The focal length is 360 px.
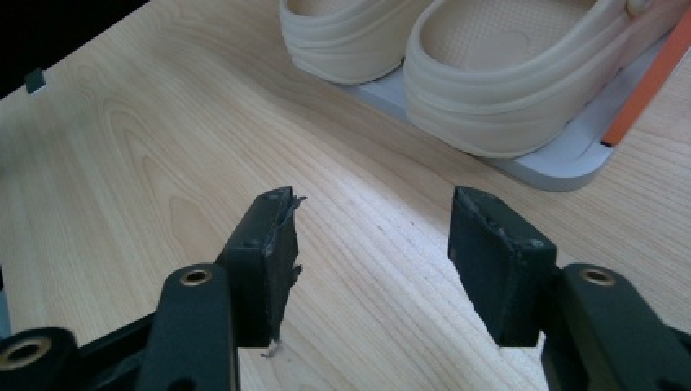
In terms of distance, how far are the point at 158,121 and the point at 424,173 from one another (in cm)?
23.2

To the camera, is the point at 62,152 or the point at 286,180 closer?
the point at 286,180

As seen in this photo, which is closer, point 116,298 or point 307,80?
point 116,298

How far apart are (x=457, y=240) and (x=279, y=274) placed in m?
0.052

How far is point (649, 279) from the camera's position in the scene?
14.9 cm

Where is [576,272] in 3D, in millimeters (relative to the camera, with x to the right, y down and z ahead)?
(45, 15, 68)

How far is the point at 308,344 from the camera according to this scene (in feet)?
0.563

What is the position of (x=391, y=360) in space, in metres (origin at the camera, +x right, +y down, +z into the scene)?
(0.021, 0.074, 0.158)

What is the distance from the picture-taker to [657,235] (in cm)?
15.7

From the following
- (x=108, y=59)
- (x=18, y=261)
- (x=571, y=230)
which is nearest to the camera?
(x=571, y=230)

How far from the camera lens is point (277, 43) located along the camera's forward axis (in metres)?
0.318

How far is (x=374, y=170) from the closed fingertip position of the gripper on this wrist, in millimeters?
106

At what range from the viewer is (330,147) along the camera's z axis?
0.235 m

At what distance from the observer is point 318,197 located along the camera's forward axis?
21.6 centimetres

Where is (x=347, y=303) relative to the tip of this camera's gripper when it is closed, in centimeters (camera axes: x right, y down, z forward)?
(-0.7, 4.8, 6.5)

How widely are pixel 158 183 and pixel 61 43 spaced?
33.7 cm

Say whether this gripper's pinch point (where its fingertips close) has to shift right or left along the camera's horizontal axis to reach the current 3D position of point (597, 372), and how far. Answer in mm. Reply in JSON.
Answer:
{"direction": "right", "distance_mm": 29}

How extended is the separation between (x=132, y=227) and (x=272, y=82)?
0.151 meters

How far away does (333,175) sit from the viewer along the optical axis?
0.223 meters

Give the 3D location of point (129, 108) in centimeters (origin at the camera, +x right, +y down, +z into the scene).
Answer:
(-19.9, -8.0, 32.5)

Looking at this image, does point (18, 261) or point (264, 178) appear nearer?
point (264, 178)

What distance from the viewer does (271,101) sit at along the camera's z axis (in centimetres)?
27.7

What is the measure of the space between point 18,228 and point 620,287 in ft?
1.225

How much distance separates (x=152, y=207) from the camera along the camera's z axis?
249mm

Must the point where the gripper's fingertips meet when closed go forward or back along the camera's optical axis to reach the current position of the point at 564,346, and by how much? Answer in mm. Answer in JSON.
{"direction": "back", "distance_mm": 47}

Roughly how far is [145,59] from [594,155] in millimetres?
401

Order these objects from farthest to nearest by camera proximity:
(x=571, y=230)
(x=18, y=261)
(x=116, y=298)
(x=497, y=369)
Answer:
(x=18, y=261), (x=116, y=298), (x=571, y=230), (x=497, y=369)
